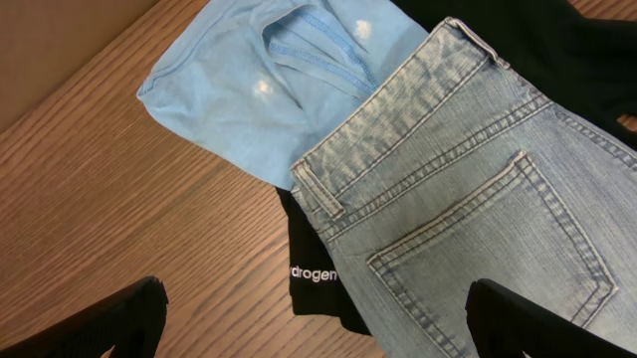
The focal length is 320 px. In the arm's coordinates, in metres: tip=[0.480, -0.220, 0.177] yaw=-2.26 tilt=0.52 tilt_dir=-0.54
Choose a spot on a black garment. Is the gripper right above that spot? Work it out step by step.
Black garment: at (319, 294)
Spot straight below the gripper: (333, 241)
Offset right in the image ≈ -0.011 m
Offset up in the image ≈ -0.045 m
Image right, in the arm's axes = (cos(yaw), sin(yaw)) = (cos(-2.26), sin(-2.26)) = (-0.636, -0.772)
Image up, in the arm's axes = (-sin(yaw), cos(yaw)) = (0.772, -0.636)
Move = offset right · image right + offset up · image up = -0.011 · (-0.636, -0.772) + (-0.045) · (0.772, -0.636) = (-0.028, 0.037) m
Target = tip + move = (0.480, -0.220) + (-0.028, 0.037) = (0.452, -0.183) m
Length of the move = √((-0.028)² + 0.037²) = 0.046 m
Lined up (within 0.02 m)? 0.046 ≥ 0.02, so no
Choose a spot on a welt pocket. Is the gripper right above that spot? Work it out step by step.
Welt pocket: at (508, 238)
Spot straight below the gripper: (333, 241)
Offset right in the image ≈ 0.120 m
Offset up in the image ≈ 0.005 m
Image right, in the arm's axes = (cos(yaw), sin(yaw)) = (cos(-2.26), sin(-2.26)) = (-0.636, -0.772)
Image up, in the arm's axes = (-sin(yaw), cos(yaw)) = (0.772, -0.636)
Move = offset right · image right + offset up · image up = 0.120 · (-0.636, -0.772) + 0.005 · (0.772, -0.636) = (-0.072, -0.096) m
Target = tip + move = (0.480, -0.220) + (-0.072, -0.096) = (0.408, -0.316) m
Length of the move = √((-0.072)² + (-0.096)²) = 0.120 m
Lined up (within 0.02 m)? 0.120 ≥ 0.02, so no
